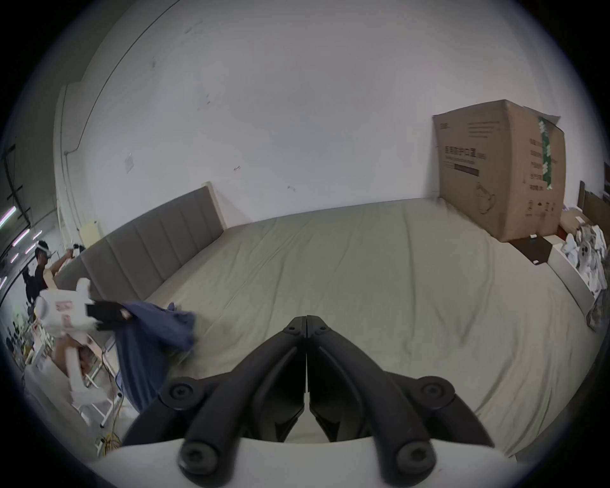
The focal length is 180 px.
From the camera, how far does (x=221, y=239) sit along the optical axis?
1.082 meters

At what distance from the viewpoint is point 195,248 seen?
0.976 metres

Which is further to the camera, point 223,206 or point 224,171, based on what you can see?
point 223,206

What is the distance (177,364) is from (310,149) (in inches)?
43.97

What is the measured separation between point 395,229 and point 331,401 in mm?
690

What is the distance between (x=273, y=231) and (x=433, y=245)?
29.34 inches

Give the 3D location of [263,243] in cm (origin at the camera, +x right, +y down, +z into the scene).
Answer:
(-19.2, -0.4, 83.1)

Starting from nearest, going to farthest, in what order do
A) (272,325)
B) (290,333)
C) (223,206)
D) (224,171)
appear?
(290,333)
(272,325)
(224,171)
(223,206)

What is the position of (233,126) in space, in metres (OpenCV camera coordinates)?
(-0.461, -0.760, 0.946)

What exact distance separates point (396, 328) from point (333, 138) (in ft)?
3.176

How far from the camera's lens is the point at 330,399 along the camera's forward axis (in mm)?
66

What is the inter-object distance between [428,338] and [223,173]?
1.352 m

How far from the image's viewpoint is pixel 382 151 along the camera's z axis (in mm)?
873

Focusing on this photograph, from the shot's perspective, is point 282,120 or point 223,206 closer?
point 282,120

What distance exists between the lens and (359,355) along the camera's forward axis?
0.065 m

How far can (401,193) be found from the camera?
95.7 cm

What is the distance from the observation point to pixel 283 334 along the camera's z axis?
0.284ft

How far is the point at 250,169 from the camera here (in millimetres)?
1075

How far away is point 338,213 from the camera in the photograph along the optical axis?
95.7 cm

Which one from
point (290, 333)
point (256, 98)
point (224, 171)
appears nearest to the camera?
point (290, 333)

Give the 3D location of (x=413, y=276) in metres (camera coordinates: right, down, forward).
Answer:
(0.281, 0.083, 0.408)

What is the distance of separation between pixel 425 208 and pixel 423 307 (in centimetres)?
64.7

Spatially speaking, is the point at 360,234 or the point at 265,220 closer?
the point at 360,234
